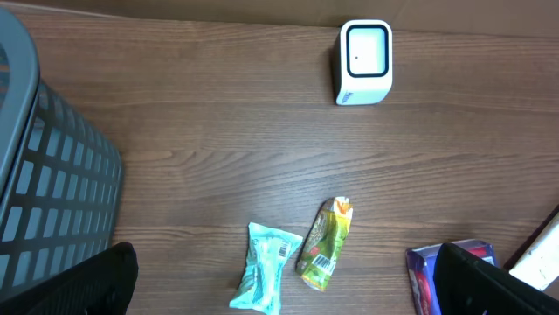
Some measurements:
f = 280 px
Measured from the camera, the farther of pixel <327, 21> and pixel <97, 224> is pixel <327, 21>.
Measured from the camera, the farther of pixel <17, 255> and pixel <365, 122> is pixel <365, 122>.
Measured from the camera, the farther of pixel <370, 239> and pixel <31, 135> is pixel <370, 239>.
